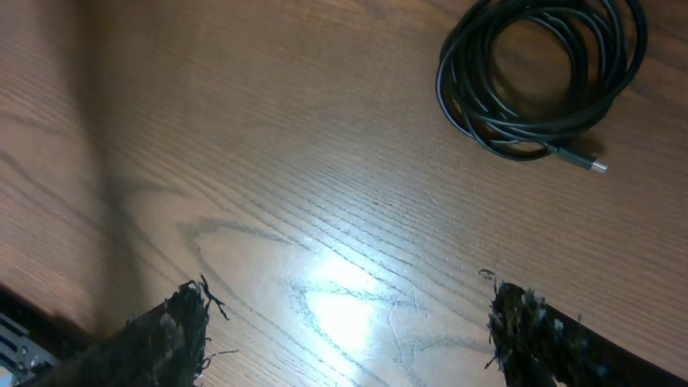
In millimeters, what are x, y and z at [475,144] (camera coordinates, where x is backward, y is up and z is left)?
(-235, 32, -91)

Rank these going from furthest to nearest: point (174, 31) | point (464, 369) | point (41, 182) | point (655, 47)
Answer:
point (41, 182)
point (174, 31)
point (464, 369)
point (655, 47)

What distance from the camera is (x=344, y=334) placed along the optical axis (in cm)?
27.9

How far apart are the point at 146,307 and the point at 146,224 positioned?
0.274 feet

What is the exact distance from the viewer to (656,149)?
20.7 centimetres

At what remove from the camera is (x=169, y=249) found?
0.32 m

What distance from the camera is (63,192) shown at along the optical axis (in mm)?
346

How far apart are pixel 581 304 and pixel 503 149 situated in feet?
0.38

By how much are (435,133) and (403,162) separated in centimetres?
3.0

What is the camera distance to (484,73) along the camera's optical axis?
0.21 meters

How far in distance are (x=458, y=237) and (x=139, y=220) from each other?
28.2 centimetres

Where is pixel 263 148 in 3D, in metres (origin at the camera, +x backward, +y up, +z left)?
(-0.279, 0.034, 0.061)

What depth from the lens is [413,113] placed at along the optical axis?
0.24 meters

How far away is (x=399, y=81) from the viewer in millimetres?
244

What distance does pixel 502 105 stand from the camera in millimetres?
214

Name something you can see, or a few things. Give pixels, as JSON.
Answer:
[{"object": "coiled black cable", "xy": [543, 74]}]

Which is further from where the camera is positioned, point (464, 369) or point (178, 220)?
point (178, 220)

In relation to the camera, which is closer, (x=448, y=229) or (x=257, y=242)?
(x=448, y=229)
